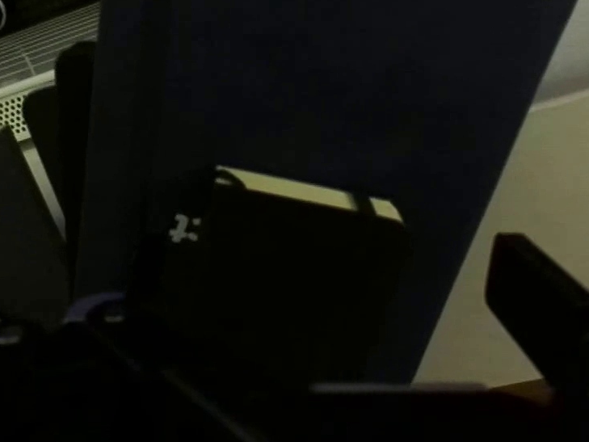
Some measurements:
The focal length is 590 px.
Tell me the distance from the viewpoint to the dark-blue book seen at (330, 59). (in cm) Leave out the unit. 18.5
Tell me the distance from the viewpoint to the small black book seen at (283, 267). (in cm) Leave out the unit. 19.5
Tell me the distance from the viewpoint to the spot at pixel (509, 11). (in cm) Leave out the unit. 18.4
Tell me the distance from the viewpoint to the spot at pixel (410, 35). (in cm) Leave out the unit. 18.4
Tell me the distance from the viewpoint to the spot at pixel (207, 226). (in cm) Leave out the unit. 18.9
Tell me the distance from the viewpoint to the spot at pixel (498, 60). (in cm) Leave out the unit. 19.0
